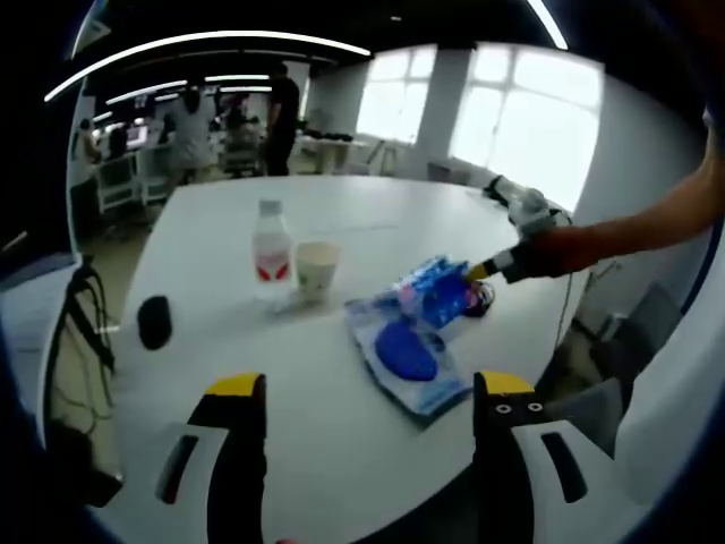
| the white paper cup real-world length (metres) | 0.095 |
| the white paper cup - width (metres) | 0.058 |
